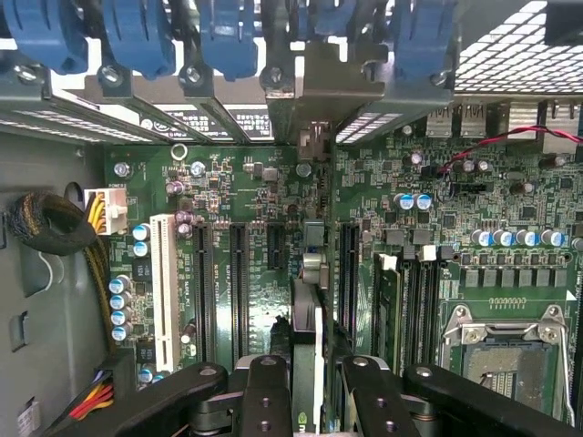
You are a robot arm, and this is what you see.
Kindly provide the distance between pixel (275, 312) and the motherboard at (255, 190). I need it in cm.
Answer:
7.1 centimeters
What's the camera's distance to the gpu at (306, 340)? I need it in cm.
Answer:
13.4 centimeters
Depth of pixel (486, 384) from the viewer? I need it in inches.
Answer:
8.4 inches
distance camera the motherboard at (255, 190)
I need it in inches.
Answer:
7.9 inches
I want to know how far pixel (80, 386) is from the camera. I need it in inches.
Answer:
7.3 inches
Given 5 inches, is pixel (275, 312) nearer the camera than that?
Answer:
no
